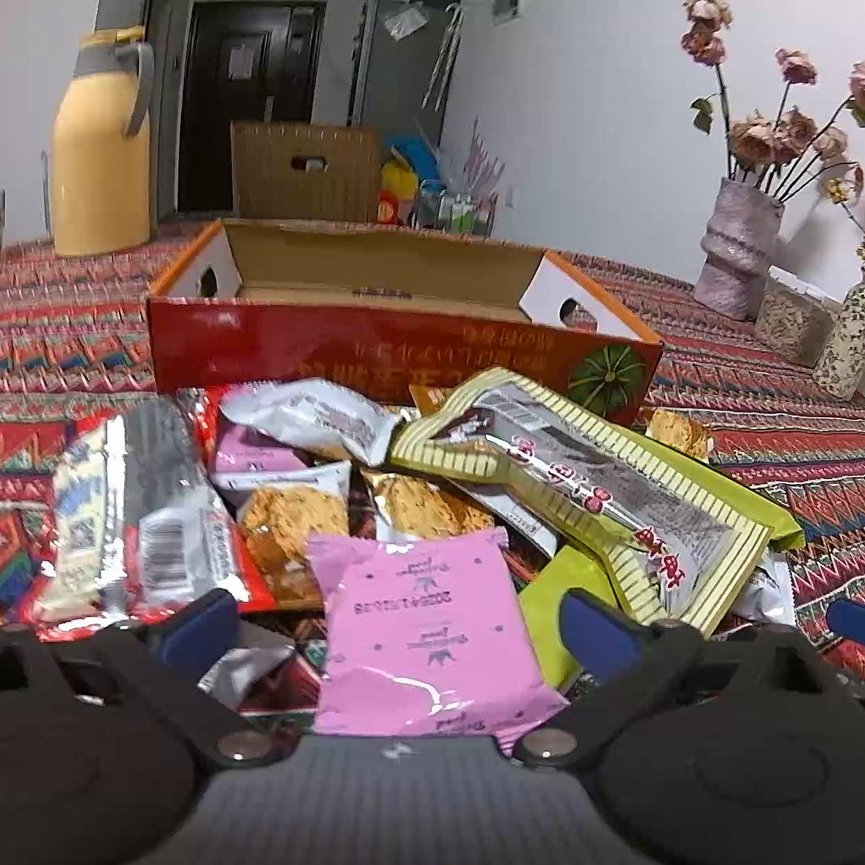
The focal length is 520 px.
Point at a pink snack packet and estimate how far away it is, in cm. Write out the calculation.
Pixel: (432, 636)
Endpoints: (327, 646), (529, 638)
Size in the image = sqrt((529 - 327)^2 + (646 - 638)^2) = 202 px
Physical size: about 6.1 cm
Depth = focal length * physical size / size in the image = 520 * 6.1 / 202 = 15.7 cm
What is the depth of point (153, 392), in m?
0.308
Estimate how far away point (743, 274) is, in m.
0.703
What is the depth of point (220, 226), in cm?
41.5
